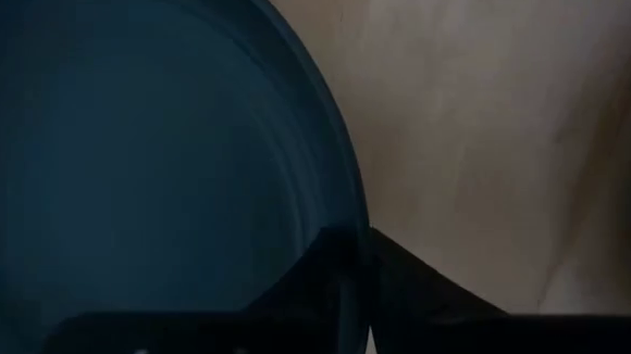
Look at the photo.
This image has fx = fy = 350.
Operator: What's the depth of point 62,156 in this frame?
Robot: 0.137 meters
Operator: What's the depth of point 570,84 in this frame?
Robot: 0.118 meters
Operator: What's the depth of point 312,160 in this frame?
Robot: 0.120 meters
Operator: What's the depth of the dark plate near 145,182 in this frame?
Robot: 0.134 meters
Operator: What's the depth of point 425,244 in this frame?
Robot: 0.128 meters
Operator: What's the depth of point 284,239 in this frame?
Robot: 0.128 meters
